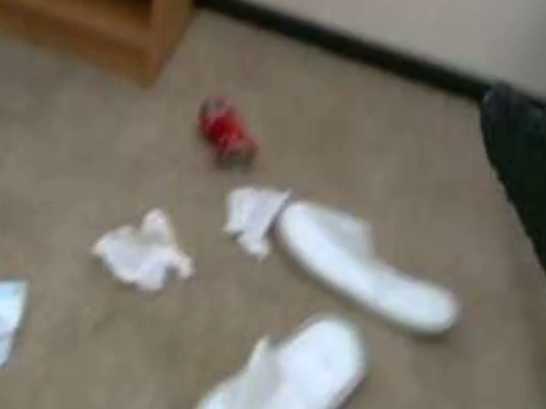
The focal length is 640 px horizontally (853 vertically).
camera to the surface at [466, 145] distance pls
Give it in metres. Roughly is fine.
~1.37 m
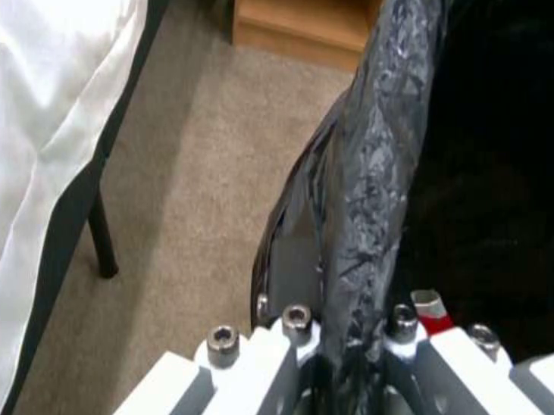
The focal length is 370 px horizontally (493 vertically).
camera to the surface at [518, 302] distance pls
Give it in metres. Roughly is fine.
~0.22 m
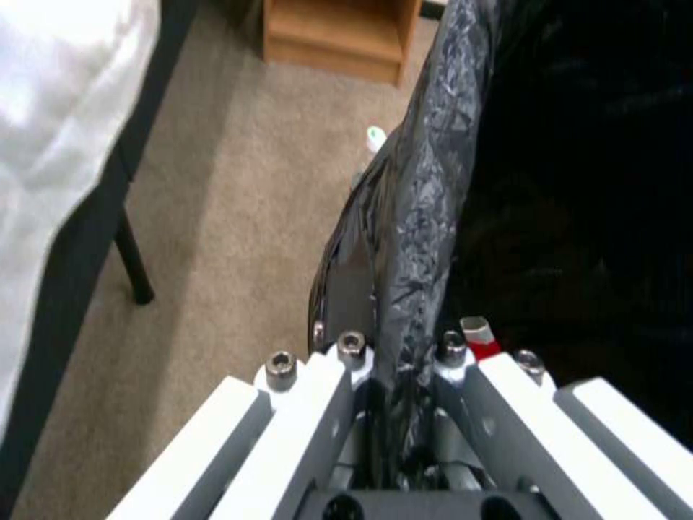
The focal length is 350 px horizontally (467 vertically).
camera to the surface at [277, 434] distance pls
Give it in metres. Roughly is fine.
~0.07 m
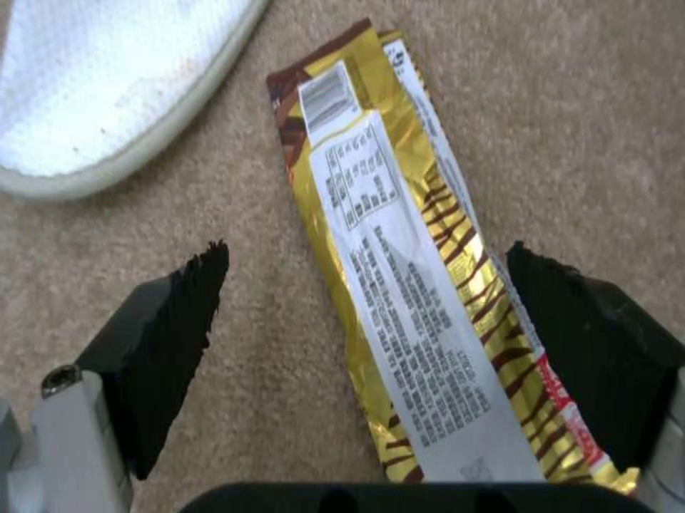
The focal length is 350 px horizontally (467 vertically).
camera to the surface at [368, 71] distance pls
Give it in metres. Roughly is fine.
~0.16 m
